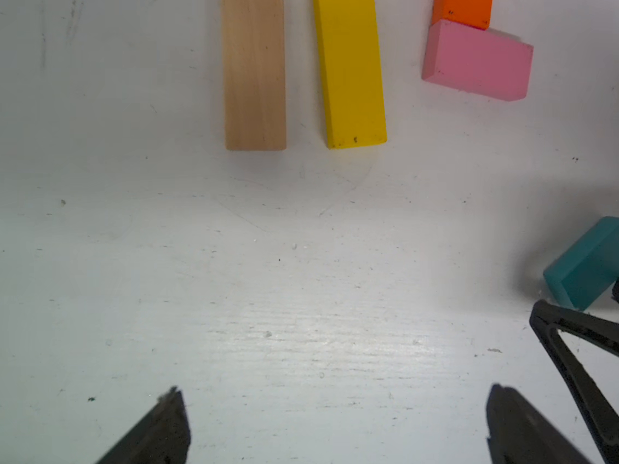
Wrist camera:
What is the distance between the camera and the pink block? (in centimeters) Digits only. 19.7
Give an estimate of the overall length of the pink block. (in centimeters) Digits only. 6.0
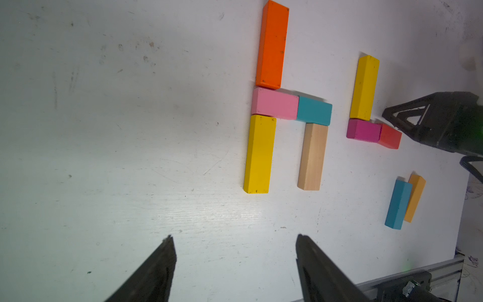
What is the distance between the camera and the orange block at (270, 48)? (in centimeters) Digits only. 19.5
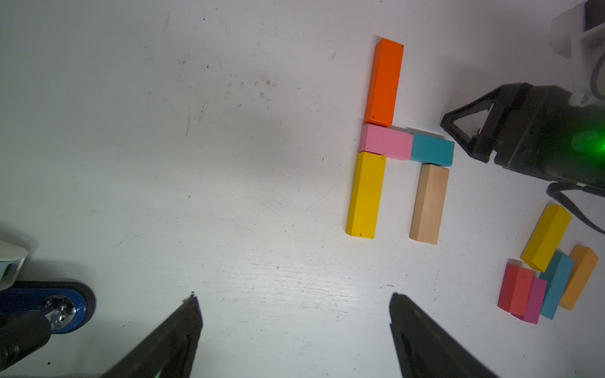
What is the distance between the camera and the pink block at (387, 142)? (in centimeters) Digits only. 23.6
